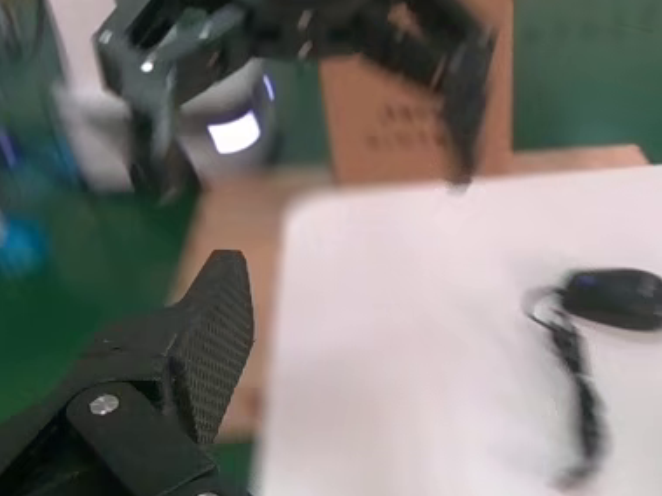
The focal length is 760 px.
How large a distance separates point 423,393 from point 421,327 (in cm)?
7.4

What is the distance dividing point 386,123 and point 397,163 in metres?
0.104

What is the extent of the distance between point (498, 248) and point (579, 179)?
0.154 metres

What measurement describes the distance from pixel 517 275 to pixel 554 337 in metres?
0.084

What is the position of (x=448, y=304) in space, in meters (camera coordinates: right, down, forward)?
(0.103, 0.049, 0.660)

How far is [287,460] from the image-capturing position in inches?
21.64

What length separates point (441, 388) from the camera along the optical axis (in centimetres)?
58.6

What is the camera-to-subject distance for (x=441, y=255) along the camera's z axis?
713 mm

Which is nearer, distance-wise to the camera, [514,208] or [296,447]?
[296,447]

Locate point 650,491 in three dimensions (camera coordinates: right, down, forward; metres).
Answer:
(0.216, 0.166, 0.493)

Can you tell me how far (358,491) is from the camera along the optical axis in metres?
0.521

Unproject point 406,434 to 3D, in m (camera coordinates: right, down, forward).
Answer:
(0.056, 0.135, 0.556)

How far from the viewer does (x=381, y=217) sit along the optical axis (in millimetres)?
773

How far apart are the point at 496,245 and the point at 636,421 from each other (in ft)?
0.761

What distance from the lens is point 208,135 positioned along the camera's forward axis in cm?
227.9

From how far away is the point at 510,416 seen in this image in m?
0.556

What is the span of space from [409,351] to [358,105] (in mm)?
1042

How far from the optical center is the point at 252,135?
2320 mm

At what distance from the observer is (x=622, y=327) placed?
0.618 m
